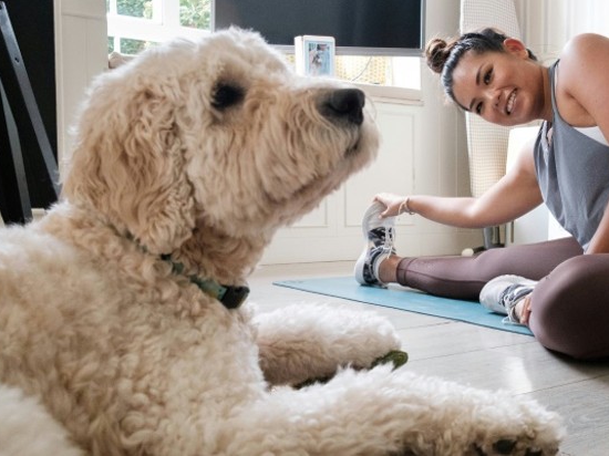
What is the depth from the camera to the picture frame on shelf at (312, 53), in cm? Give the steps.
Opposite edges: (314, 35), (314, 76)
Real size across the line of sight ≈ 22.7 cm
Size in the image = 76 − 35 = 41 px
Focal length ≈ 680 px
Distance from the camera = focal length × real size ÷ size in the image = 680 × 22.7 ÷ 41 = 376.5 cm
